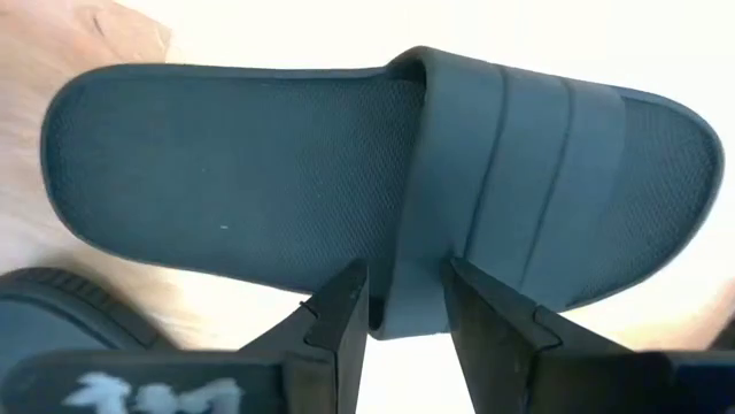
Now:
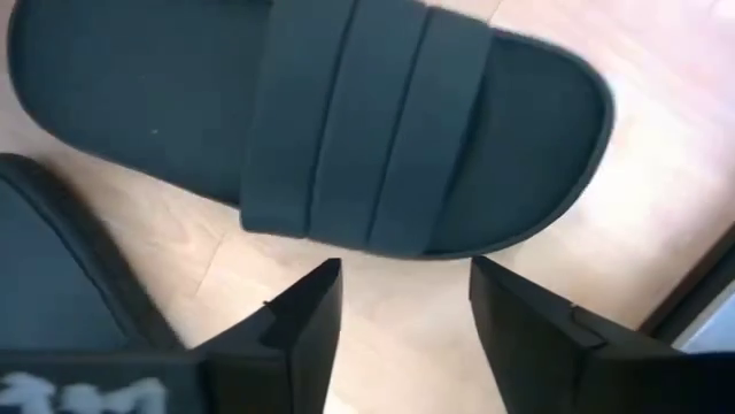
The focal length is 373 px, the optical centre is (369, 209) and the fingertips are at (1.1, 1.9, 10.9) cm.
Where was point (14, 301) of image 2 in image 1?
out of view
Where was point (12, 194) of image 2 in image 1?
[40, 313]
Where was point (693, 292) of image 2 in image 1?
out of view
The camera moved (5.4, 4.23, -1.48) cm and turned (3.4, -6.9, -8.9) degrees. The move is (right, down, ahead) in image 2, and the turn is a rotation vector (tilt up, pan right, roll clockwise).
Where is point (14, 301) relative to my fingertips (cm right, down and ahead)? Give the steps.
In image 1: out of view, so can't triangulate
Estimated depth ≈ 18.6 cm
Right of the camera ≈ -17.9 cm
Down from the camera ≈ 4.7 cm
Offset = (right, down, depth) − fingertips = (-17.9, 4.7, 18.6) − (1.1, 1.9, 10.9) = (-19.0, 2.8, 7.7) cm
Between the fingers? no
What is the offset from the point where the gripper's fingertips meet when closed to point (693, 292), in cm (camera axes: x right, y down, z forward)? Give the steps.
In image 1: out of view, so can't triangulate
Estimated depth ≈ 15.5 cm
Right of the camera = (x − centre x) × depth ÷ focal length = (693 − 369) × 15.5 ÷ 373 = 13.5 cm
Down from the camera = (y − centre y) × depth ÷ focal length = (292 − 209) × 15.5 ÷ 373 = 3.4 cm
Offset = (right, down, depth) − fingertips = (13.5, 3.4, 15.5) − (1.1, 1.9, 10.9) = (12.4, 1.5, 4.6) cm
Between the fingers? no
